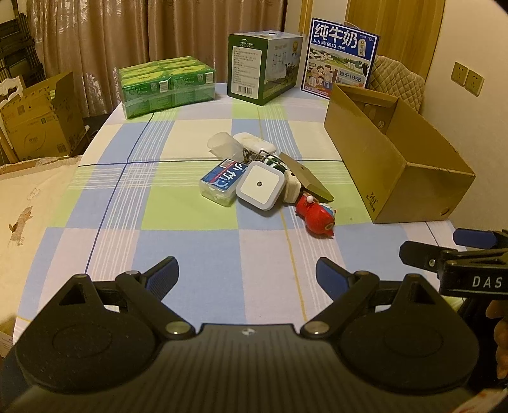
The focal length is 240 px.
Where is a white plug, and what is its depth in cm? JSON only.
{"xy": [291, 187], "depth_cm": 35.9}
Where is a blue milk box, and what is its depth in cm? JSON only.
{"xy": [339, 57], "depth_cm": 62.3}
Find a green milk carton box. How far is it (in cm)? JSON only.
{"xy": [263, 72], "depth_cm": 57.4}
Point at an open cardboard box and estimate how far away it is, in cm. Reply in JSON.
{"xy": [397, 178], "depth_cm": 29.7}
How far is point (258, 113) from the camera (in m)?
0.614
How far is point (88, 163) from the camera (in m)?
0.429
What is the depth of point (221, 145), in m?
0.452
